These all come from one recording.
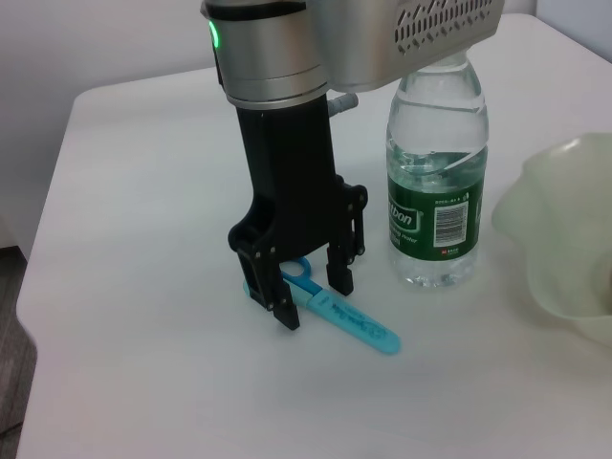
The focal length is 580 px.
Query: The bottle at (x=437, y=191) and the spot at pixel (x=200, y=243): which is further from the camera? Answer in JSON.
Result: {"estimate": "spot at pixel (x=200, y=243)"}
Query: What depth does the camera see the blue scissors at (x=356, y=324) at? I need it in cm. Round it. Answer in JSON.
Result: {"estimate_cm": 36}
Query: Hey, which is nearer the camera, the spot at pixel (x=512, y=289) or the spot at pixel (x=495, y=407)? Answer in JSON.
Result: {"estimate": "spot at pixel (x=495, y=407)"}
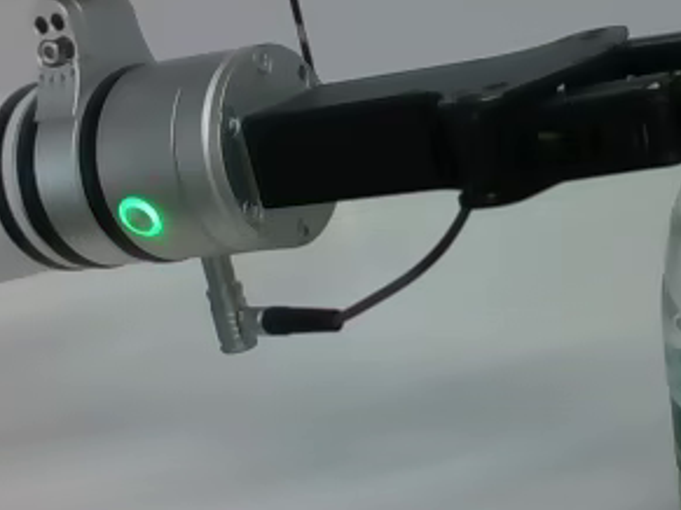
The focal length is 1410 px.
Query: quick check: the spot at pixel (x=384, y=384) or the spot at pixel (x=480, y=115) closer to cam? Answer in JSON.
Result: {"estimate": "spot at pixel (x=480, y=115)"}
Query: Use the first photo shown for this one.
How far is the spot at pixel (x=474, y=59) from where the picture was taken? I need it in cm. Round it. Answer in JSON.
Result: {"estimate_cm": 68}
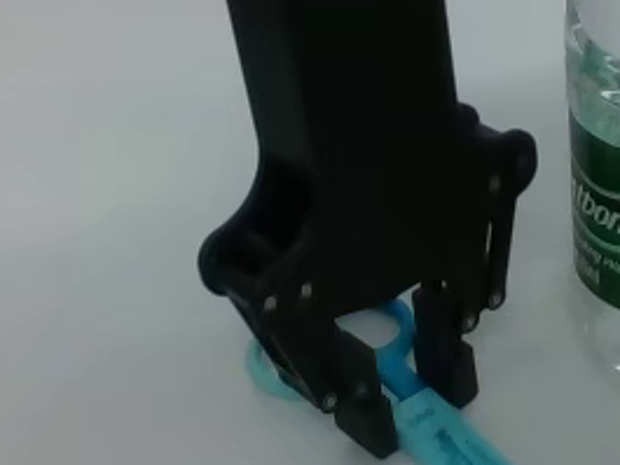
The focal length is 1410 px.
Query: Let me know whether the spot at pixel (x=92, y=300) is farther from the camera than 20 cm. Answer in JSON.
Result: {"estimate": true}
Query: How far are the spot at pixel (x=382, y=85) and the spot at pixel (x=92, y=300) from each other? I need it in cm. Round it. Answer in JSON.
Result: {"estimate_cm": 18}
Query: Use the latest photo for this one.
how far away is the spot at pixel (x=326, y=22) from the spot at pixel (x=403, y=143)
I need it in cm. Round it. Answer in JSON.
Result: {"estimate_cm": 4}
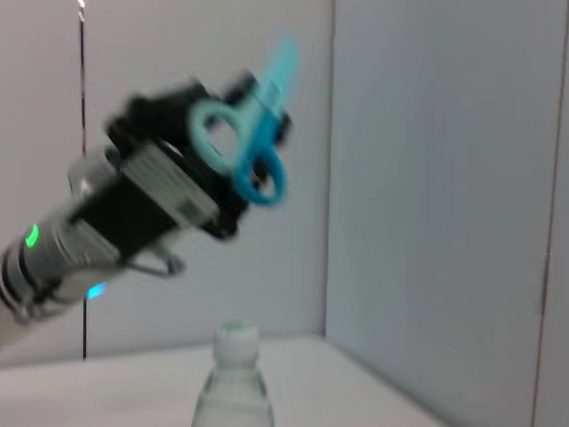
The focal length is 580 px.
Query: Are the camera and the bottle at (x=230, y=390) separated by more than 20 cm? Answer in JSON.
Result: {"estimate": true}
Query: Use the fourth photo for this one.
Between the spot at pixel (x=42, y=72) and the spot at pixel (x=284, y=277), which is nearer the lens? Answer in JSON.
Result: {"estimate": "spot at pixel (x=42, y=72)"}
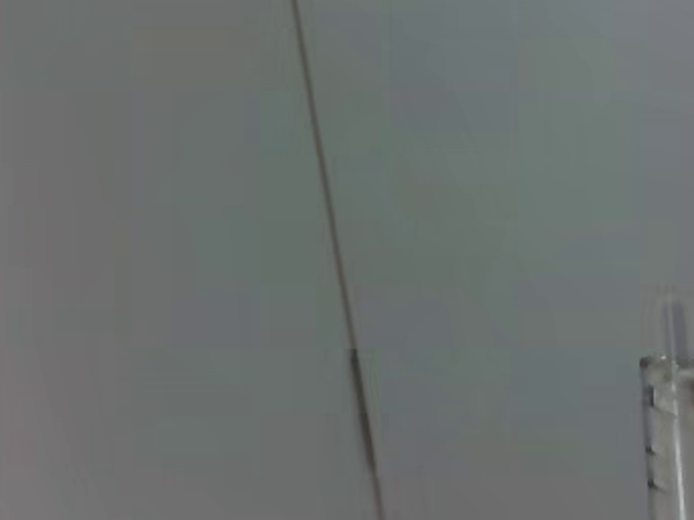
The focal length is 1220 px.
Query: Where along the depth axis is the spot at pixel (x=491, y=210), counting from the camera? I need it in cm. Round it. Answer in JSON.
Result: {"estimate_cm": 41}
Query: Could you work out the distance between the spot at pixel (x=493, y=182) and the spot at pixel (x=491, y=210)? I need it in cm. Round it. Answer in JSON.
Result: {"estimate_cm": 1}
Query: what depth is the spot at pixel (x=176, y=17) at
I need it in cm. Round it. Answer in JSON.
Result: {"estimate_cm": 51}
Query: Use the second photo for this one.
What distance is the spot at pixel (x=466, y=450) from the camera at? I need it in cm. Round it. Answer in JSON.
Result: {"estimate_cm": 51}
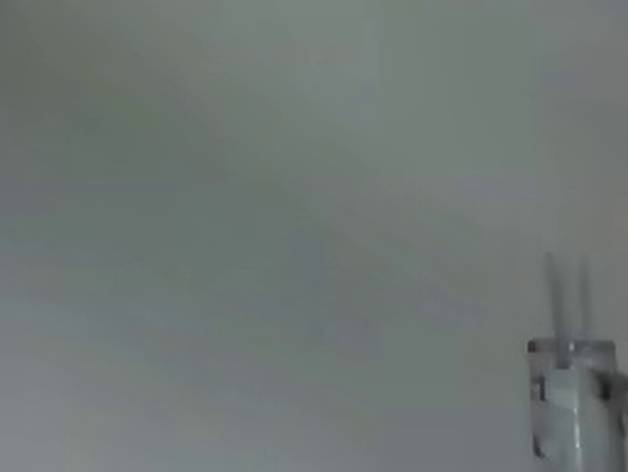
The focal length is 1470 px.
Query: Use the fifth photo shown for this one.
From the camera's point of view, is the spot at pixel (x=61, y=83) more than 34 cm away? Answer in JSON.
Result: {"estimate": true}
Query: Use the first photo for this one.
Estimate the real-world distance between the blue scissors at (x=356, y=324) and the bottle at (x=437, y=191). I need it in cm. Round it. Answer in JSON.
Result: {"estimate_cm": 10}
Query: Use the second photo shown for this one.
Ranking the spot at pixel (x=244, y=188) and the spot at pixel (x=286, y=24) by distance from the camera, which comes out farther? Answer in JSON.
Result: {"estimate": "spot at pixel (x=286, y=24)"}
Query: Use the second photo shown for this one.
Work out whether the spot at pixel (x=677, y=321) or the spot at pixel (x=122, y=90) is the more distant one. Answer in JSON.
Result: {"estimate": "spot at pixel (x=122, y=90)"}
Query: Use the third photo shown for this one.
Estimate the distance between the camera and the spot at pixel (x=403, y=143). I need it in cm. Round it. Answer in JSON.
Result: {"estimate_cm": 32}
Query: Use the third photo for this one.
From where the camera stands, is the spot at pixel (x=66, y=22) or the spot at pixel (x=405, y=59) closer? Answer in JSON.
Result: {"estimate": "spot at pixel (x=405, y=59)"}
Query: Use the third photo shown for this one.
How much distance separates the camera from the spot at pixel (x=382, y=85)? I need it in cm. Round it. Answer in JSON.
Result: {"estimate_cm": 30}
